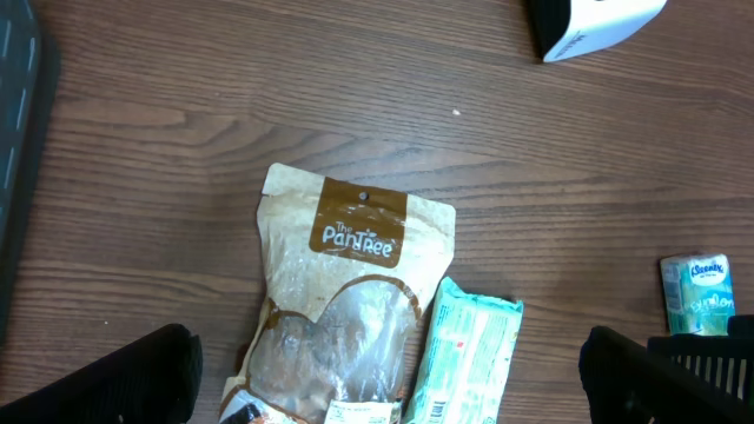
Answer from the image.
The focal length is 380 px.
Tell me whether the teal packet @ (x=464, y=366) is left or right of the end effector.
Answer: Going by the photo, right.
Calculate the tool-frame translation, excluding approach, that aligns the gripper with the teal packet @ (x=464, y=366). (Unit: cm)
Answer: Move the gripper 6.9 centimeters right and 17.5 centimeters down.
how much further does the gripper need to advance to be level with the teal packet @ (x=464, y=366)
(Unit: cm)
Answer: Roughly 15.1 centimeters.
